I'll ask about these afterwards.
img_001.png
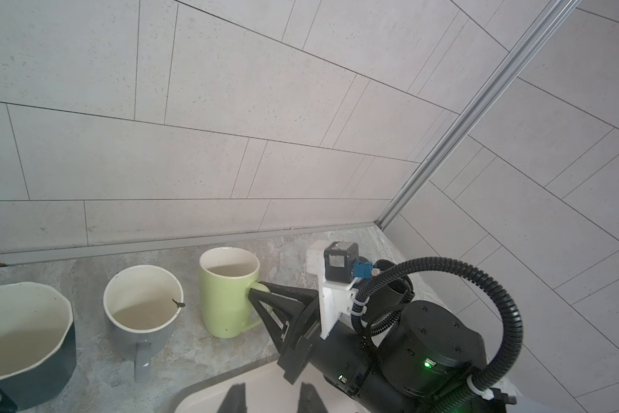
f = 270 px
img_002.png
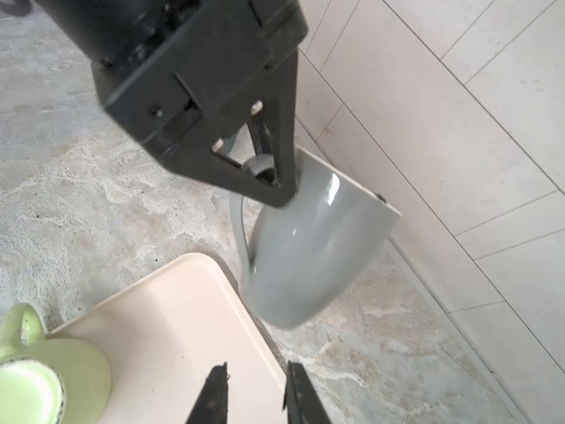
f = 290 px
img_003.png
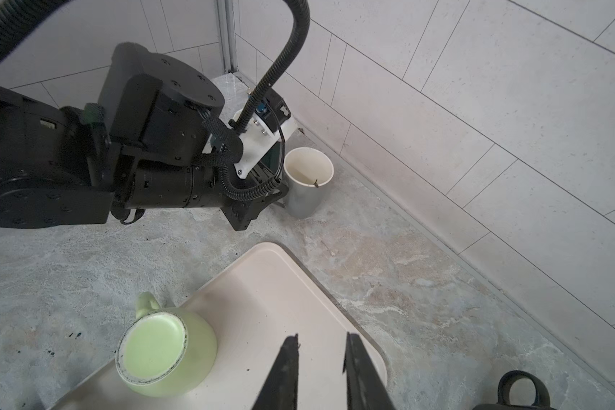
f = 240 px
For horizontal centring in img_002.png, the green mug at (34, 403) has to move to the right.
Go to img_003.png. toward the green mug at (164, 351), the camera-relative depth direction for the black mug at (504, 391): closer
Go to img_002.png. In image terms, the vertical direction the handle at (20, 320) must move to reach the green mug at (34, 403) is down.
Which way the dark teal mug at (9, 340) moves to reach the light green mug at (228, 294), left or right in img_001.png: right.
